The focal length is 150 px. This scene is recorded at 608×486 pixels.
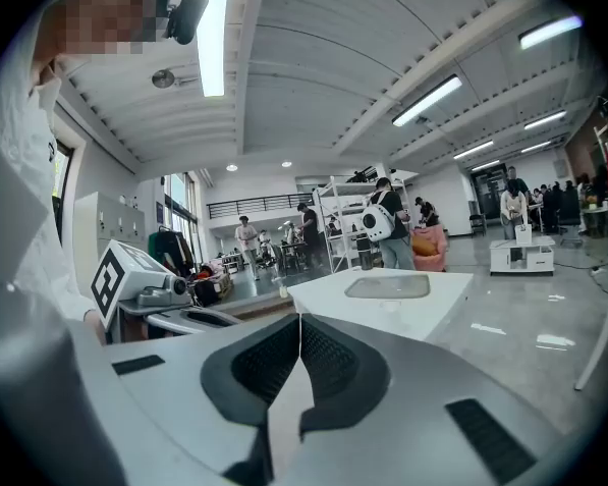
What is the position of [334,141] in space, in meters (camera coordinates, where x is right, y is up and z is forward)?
(0.639, 2.114, 2.818)

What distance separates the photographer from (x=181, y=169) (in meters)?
2.128

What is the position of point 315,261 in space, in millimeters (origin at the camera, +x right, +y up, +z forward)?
(300, -493, 4104)

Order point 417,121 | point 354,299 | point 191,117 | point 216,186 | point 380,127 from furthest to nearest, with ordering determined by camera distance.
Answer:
point 216,186, point 380,127, point 417,121, point 191,117, point 354,299

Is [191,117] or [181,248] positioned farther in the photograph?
[181,248]

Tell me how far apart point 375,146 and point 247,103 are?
2998 millimetres

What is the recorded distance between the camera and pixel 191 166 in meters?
2.161

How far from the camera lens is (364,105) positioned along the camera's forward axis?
1.837 meters

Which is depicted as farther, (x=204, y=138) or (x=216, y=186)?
(x=216, y=186)

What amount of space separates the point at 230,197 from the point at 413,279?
650.0cm

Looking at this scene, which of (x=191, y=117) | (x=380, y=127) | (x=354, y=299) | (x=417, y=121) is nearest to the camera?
(x=354, y=299)

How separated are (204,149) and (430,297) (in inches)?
130.56

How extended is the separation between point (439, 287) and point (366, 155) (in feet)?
12.924

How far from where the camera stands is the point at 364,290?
2.238 feet

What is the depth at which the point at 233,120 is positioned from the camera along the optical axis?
174.9 centimetres

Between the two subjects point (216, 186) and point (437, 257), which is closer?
point (437, 257)

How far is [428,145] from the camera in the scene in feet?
9.785

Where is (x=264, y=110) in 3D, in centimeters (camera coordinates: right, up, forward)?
(-55.8, 186.8, 172.9)

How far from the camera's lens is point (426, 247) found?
83.07 inches

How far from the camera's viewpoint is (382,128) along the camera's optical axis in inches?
98.10

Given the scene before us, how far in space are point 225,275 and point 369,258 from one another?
329.6 cm

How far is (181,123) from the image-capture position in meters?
1.445

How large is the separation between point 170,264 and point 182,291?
317.6cm
